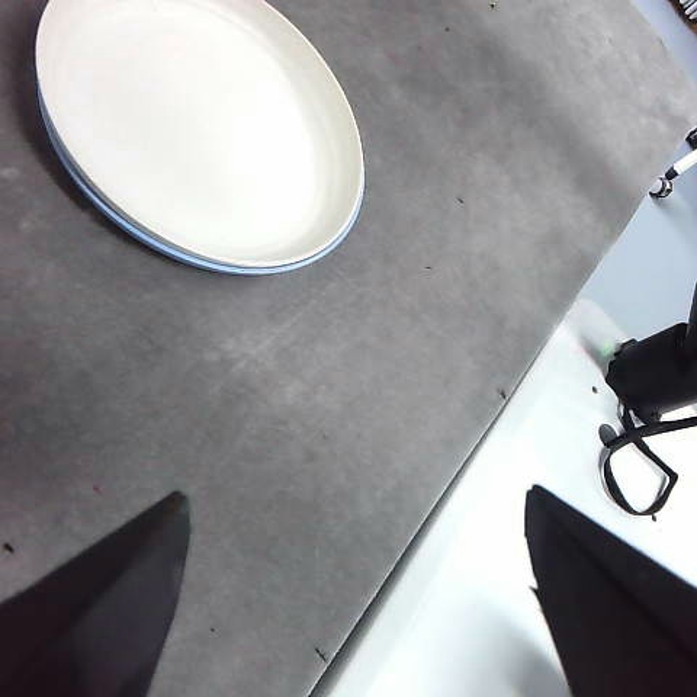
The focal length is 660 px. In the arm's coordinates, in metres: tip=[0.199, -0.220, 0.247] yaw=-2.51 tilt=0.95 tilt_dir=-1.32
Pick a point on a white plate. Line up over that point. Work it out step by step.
White plate: pixel (201, 122)
Going straight down, the gripper lands at: (136, 627)
Error right in the picture ≈ -0.009 m, after correcting for the viewing angle (in raw pixels, the point is right of the landing spot)
Error up in the picture ≈ 0.291 m
Picture right, in the arm's axes = (cos(yaw), sin(yaw)) = (cos(-2.51), sin(-2.51)) = (-0.807, -0.590)
Picture up, in the arm's axes = (-sin(yaw), cos(yaw)) = (0.590, -0.807)
Move = error right * picture right + error up * picture up = -0.009 * (-0.807, -0.590) + 0.291 * (0.590, -0.807) = (0.179, -0.230) m
Goal = tip + move = (0.199, -0.220) + (0.179, -0.230) = (0.378, -0.450) m
Distance to move = sqrt(0.179^2 + (-0.230)^2) = 0.291 m
Lined up before moving (within 0.02 m)? 0.291 >= 0.02, so no
